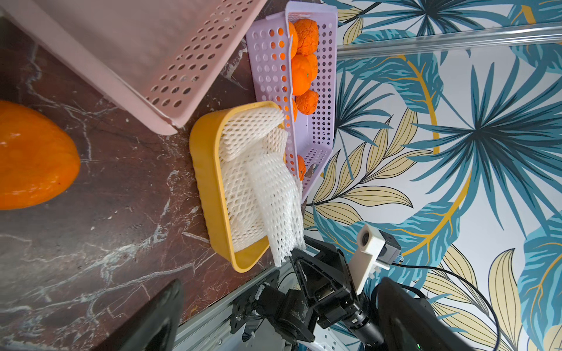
Prompt: Q: lateral offset of the yellow tray at (206,182) from the end effector's fingertips.
[A] left: 95 mm
[B] right: 95 mm
Response: A

Prompt: How far forward is the yellow tray at (206,182), measured from the fingertips along where the gripper points?
[A] 260 mm
[B] 162 mm
Response: B

